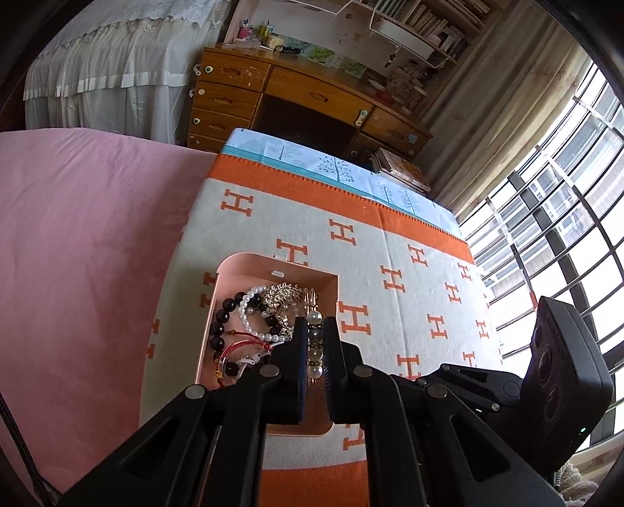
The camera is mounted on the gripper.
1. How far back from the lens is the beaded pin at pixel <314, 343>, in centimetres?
Around 11.8 centimetres.
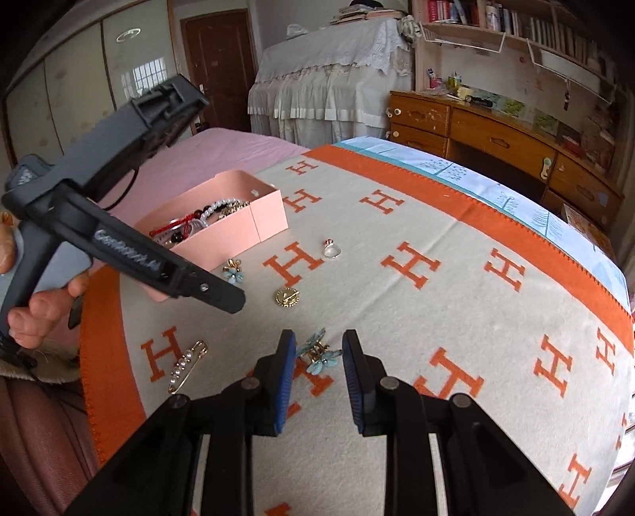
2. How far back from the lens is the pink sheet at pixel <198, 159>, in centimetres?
Around 97.0 centimetres.
